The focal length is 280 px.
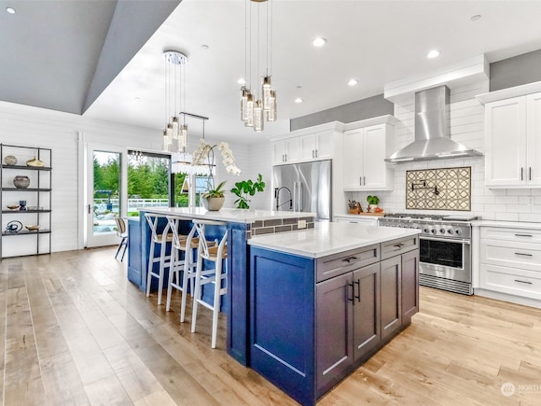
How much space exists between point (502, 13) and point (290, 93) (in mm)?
2882

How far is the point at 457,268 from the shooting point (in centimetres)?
356

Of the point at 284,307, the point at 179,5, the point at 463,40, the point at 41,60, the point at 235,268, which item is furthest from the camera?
the point at 41,60

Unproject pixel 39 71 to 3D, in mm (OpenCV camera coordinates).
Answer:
(-4056, -2312, 5033)

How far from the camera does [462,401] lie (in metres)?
1.69

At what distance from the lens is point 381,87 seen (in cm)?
462

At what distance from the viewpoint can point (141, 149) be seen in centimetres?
701

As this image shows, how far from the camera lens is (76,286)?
12.4ft

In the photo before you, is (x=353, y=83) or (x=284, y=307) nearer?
(x=284, y=307)

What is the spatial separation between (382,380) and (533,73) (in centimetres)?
412

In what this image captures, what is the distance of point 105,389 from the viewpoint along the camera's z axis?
178 cm

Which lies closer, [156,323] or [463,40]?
[156,323]

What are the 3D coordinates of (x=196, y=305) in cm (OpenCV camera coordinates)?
(-67, 93, 257)

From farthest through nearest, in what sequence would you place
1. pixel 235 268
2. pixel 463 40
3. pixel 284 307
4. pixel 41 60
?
pixel 41 60 → pixel 463 40 → pixel 235 268 → pixel 284 307

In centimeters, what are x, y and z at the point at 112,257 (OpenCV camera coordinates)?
(-305, 105, 552)

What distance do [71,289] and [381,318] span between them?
3699 mm

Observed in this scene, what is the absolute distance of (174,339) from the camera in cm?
242

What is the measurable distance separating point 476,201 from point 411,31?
2.47 meters

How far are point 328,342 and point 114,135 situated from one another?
676 cm

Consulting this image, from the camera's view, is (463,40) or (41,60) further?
(41,60)

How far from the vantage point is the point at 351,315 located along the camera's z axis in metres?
1.87

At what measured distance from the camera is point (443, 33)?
3.07 m

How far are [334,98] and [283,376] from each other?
4.66m
